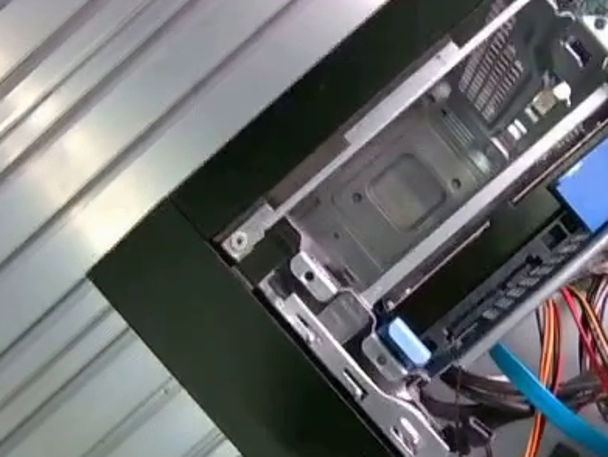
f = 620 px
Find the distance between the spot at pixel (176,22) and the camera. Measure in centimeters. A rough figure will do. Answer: 38
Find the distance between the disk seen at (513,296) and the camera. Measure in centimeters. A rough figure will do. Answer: 20
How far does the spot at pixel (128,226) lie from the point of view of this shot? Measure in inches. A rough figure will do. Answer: 15
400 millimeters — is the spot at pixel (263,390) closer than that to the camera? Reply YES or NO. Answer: YES.
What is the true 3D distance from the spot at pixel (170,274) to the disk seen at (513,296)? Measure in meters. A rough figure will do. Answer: 0.11
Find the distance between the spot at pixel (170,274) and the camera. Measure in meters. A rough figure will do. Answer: 0.19
